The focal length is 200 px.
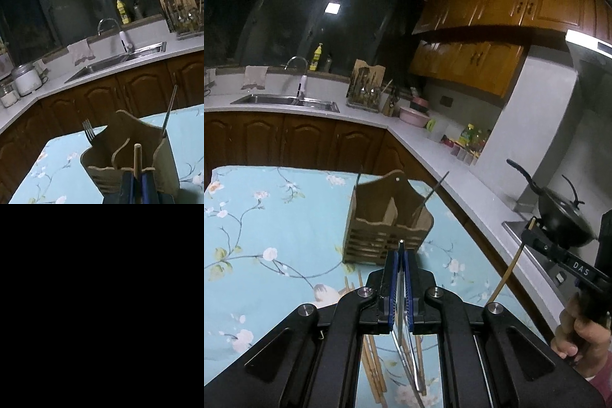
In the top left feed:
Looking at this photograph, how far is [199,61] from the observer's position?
1186 mm

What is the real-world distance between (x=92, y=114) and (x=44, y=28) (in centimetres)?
127.1

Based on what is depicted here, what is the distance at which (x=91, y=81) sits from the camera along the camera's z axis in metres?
1.486

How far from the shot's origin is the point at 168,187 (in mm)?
303

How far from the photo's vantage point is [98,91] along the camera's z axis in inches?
59.13

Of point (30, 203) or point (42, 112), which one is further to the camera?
point (42, 112)

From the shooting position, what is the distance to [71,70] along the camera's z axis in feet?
6.903

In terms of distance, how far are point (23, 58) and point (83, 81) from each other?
1.317 m

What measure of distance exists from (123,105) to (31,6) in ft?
5.453

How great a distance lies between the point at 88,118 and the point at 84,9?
3.801 ft

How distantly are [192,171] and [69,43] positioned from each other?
204.0 cm

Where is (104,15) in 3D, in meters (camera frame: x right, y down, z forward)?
(0.005, -0.871, 1.931)

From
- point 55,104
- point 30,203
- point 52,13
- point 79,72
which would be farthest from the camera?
point 52,13

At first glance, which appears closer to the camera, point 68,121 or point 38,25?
point 68,121

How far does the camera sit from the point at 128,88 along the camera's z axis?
1.420 metres

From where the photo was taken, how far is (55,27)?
215.8cm

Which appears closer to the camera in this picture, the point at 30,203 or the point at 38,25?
the point at 30,203

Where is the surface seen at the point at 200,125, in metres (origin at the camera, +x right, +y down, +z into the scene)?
(0.269, 0.061, 0.514)

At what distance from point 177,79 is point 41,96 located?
108.1 centimetres

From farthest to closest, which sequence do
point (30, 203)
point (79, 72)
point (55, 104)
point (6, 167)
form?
point (79, 72) → point (55, 104) → point (6, 167) → point (30, 203)

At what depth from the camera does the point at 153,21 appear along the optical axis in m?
1.669

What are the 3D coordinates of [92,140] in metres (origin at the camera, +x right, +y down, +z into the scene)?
(-0.019, 0.073, 0.386)

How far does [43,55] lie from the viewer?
230.6 cm
